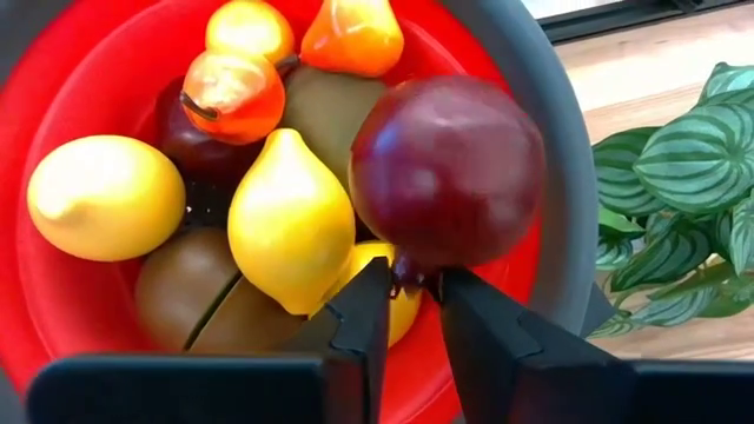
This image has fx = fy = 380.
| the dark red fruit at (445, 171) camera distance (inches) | 3.0 |
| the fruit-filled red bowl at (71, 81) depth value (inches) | 5.2 |
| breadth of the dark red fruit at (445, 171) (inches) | 1.7 |
